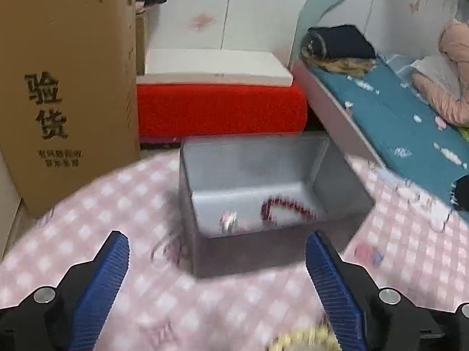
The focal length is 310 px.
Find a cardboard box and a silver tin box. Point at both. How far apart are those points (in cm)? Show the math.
Cardboard box: pixel (52, 44), depth ~ 65.0 cm
Silver tin box: pixel (227, 175), depth ~ 28.9 cm
Offset across the image ~ 52.7 cm
Depth offset = 65.0 - 28.9 = 36.1 cm
Straight-line distance = sqrt(offset across the image**2 + depth offset**2) = sqrt(52.7**2 + 36.1**2) = 63.9 cm
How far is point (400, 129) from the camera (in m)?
1.03
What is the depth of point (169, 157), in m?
0.34
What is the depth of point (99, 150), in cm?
89.8
